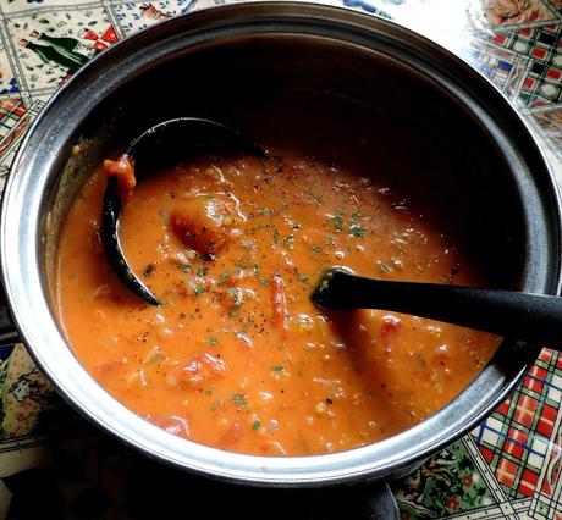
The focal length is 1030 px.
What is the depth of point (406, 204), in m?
0.460
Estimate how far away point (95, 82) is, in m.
0.419
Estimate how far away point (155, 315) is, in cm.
42.1
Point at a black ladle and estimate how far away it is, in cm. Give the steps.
Position in the image: (160, 156)
Opposite edges: (109, 261), (204, 120)
Size in pixels = sqrt((204 - 109)**2 + (261 - 120)**2) = 170 px
Actual size ~ 7.5 cm
Depth = focal length * actual size / size in pixels = 1030 * 7.5 / 170 = 45.4 cm
